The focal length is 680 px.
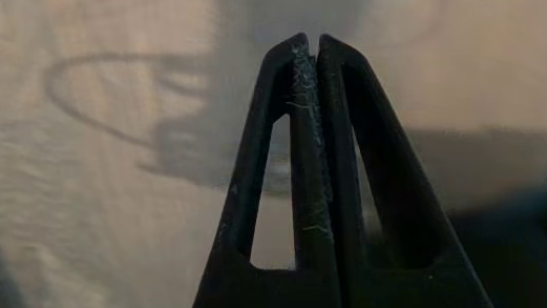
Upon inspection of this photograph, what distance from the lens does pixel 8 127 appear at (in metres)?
0.540

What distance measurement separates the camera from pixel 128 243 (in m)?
0.658

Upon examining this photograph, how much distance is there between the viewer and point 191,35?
476mm

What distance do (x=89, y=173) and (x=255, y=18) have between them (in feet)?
0.707

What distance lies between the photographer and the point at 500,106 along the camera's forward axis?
1.748ft

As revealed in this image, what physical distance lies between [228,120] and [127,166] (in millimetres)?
103

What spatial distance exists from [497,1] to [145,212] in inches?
13.75

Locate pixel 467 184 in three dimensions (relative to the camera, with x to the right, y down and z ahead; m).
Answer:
(0.167, 0.026, 0.602)

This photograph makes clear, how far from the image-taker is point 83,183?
0.592 metres

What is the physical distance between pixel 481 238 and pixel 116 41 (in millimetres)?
343

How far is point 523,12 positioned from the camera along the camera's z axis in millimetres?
465

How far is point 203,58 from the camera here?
49.2cm

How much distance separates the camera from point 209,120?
1.764ft

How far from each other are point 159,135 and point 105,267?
202 mm

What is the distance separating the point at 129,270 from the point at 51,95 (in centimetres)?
23.9

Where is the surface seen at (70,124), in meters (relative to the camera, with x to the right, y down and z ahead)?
(-0.161, -0.023, 0.539)

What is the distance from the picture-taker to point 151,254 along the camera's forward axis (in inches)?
26.38

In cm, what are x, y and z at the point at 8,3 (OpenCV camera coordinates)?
(-17.9, -10.1, 45.1)
